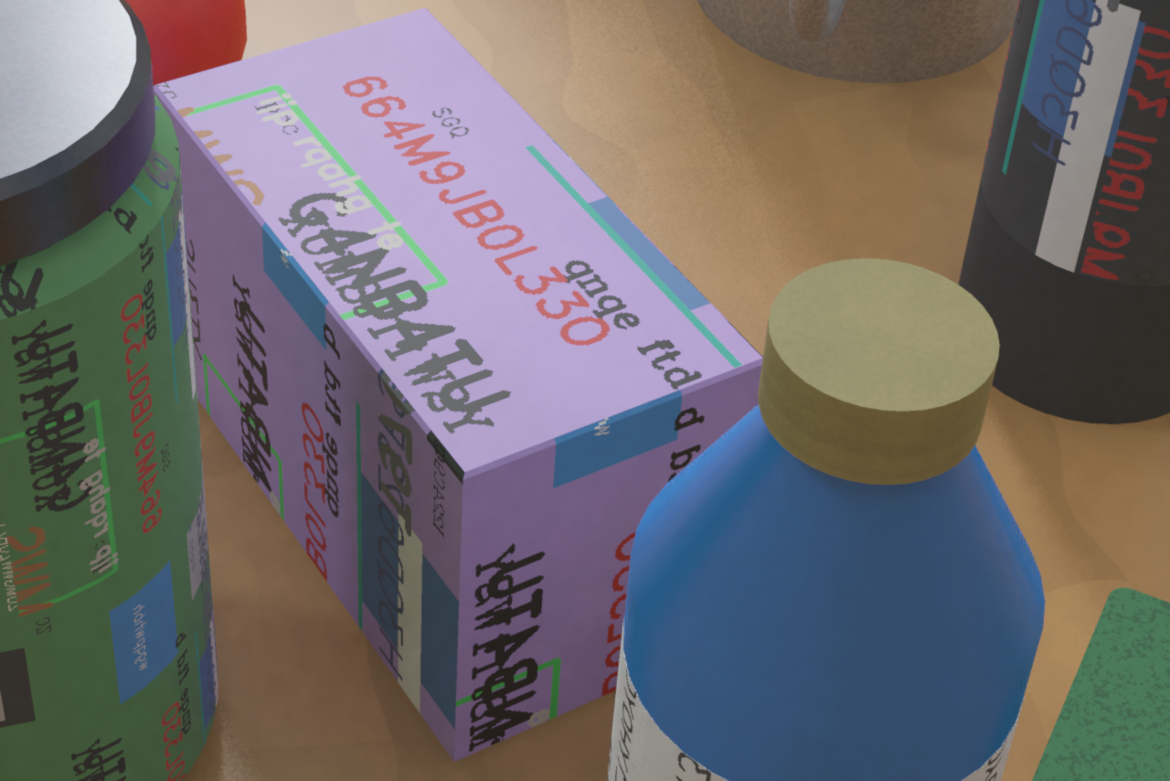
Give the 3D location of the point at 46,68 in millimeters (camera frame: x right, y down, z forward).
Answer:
(-78, -47, 343)

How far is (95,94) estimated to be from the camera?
339 millimetres

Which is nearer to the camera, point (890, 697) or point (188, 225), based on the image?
point (890, 697)

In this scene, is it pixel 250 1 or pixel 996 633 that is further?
pixel 250 1

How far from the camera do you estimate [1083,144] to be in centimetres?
47.7

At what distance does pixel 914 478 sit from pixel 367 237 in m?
0.160

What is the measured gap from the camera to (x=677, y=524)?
1.076 feet

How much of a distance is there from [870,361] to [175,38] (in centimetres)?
28.0

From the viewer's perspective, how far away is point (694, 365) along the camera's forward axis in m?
0.414

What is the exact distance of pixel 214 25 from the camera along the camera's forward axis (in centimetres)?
54.5

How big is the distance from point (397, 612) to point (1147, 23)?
18.2 centimetres

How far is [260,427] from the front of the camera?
1.566ft

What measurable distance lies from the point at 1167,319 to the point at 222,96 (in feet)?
0.668

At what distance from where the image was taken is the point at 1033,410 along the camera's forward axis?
1.719 ft

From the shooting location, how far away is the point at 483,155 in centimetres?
45.6

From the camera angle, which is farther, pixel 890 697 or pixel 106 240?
pixel 106 240

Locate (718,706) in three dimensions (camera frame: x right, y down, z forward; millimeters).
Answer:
(18, 43, 320)

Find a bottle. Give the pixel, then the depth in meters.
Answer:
(836, 559), 0.310 meters
